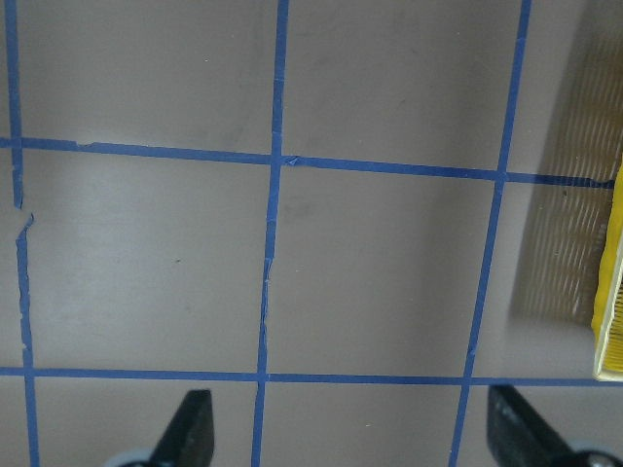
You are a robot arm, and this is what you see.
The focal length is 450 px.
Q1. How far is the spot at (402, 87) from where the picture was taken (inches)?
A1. The depth is 17.9 inches.

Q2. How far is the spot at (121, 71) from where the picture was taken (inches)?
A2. The depth is 16.7 inches.

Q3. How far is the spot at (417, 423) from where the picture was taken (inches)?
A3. The depth is 21.4 inches.

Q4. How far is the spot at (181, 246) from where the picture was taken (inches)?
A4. The depth is 18.4 inches.

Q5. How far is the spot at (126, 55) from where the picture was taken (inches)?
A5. The depth is 16.6 inches.

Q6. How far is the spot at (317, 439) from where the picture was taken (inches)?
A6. The depth is 21.0 inches.

